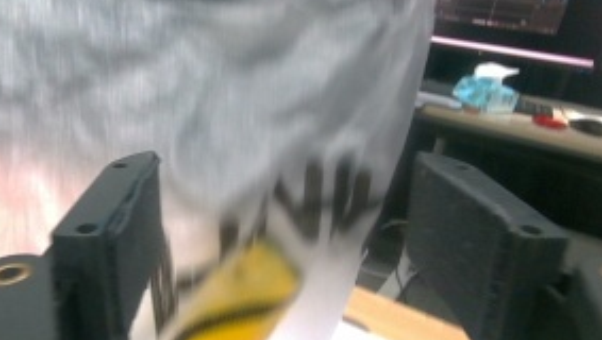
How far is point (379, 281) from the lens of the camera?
5.737 ft

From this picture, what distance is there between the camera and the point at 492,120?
46.73 inches

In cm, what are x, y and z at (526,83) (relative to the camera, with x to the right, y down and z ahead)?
(74.2, -28.7, 162.8)

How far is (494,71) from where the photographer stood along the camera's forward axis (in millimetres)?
1288

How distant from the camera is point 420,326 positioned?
0.512 meters

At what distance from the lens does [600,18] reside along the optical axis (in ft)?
4.497

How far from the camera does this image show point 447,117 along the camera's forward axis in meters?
1.140

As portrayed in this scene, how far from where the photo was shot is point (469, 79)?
1.332m

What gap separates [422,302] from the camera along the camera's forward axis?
1.657m

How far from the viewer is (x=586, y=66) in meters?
1.414
